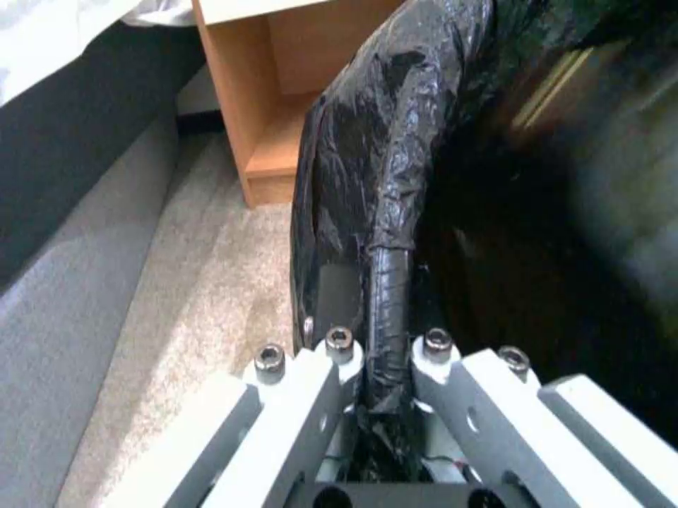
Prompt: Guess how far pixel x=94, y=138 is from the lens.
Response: Roughly 45.5 cm from the viewpoint.

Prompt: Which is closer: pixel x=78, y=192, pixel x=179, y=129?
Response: Pixel x=78, y=192 is nearer.

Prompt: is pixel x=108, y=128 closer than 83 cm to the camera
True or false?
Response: true

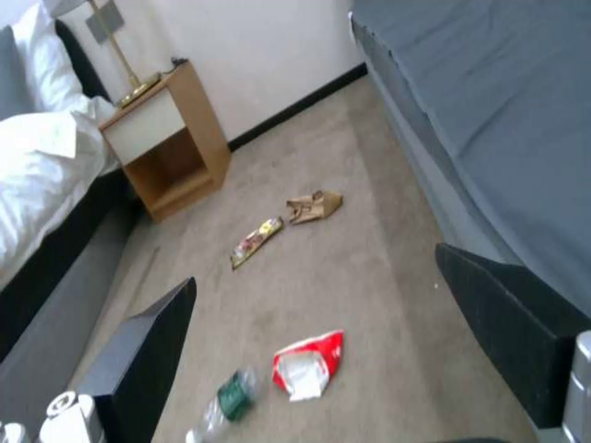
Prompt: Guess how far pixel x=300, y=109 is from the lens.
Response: Roughly 161.8 cm from the viewpoint.

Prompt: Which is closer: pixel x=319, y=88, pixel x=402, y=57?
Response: Pixel x=402, y=57 is nearer.

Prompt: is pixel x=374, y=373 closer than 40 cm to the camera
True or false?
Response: false

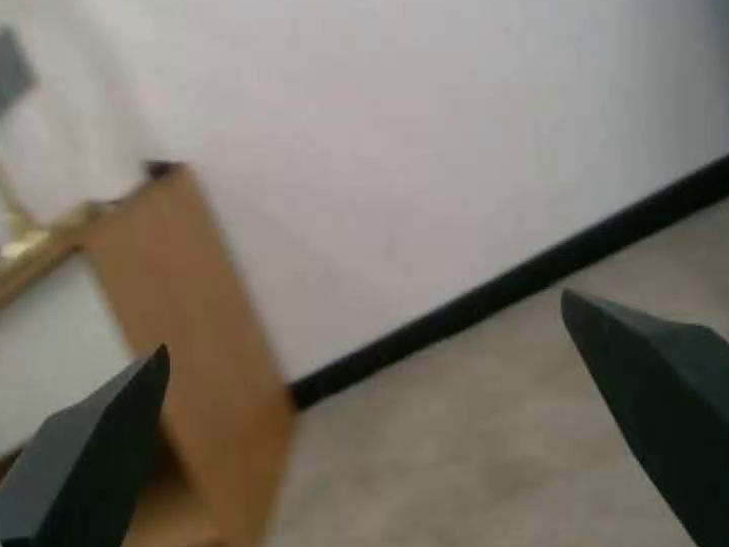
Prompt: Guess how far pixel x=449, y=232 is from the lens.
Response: Roughly 85.7 cm from the viewpoint.

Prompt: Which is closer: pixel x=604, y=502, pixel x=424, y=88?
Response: Pixel x=604, y=502 is nearer.

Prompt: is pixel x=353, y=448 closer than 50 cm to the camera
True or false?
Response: false

